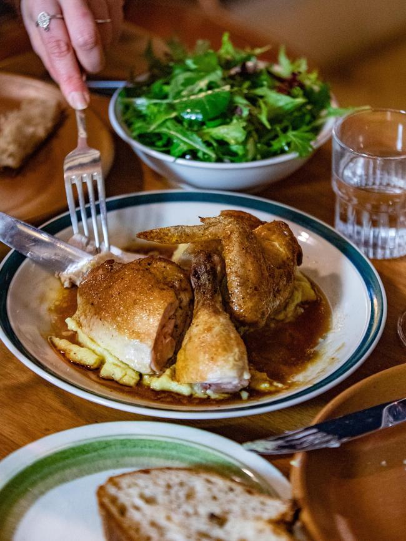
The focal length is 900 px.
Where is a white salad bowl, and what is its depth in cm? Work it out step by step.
Location: (215, 170)
Edge pixels: (118, 135), (298, 168)
Span in pixels = sqrt((298 - 118)**2 + (168 - 135)**2) = 183 px
Physical span ~ 13.3 cm
Distance from the camera = focal length * physical span / span in pixels = 900 * 13.3 / 183 = 65.4 cm
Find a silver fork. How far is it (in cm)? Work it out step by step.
Location: (89, 175)
Edge pixels: (76, 110), (97, 251)
Span in pixels = sqrt((97 - 76)**2 + (251 - 110)**2) = 143 px
Physical span ~ 9.8 cm
Distance from the camera = focal length * physical span / span in pixels = 900 * 9.8 / 143 = 61.7 cm
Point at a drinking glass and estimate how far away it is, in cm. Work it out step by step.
Location: (371, 180)
Edge pixels: (367, 109), (375, 258)
Span in pixels = sqrt((375 - 367)**2 + (258 - 109)**2) = 149 px
Physical span ~ 10.4 cm
Distance from the camera = focal length * physical span / span in pixels = 900 * 10.4 / 149 = 62.8 cm
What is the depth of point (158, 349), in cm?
51.6
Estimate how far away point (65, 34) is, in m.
0.661
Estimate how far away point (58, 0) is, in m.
0.659
